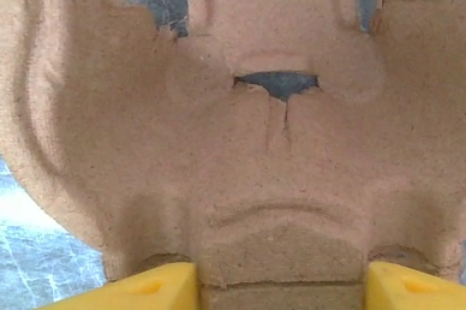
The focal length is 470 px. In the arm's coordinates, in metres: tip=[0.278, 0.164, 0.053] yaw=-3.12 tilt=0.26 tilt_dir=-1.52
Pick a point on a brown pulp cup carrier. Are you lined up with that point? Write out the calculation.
Brown pulp cup carrier: pixel (276, 64)
Where the gripper would land: (282, 283)
Offset right in the image ≈ -0.002 m
Offset up in the image ≈ 0.040 m
Image right, in the arm's axes = (cos(yaw), sin(yaw)) = (cos(-3.12), sin(-3.12)) = (-1.000, -0.022)
Image up, in the arm's axes = (-sin(yaw), cos(yaw)) = (0.022, -1.000)
Move = offset right × image right + offset up × image up = -0.002 × (-1.000, -0.022) + 0.040 × (0.022, -1.000) = (0.003, -0.040) m
Goal = tip + move = (0.278, 0.164) + (0.003, -0.040) = (0.281, 0.124) m
Distance to move = √(0.003² + (-0.040)²) = 0.040 m
Lined up (within 0.02 m)? 0.040 ≥ 0.02, so no
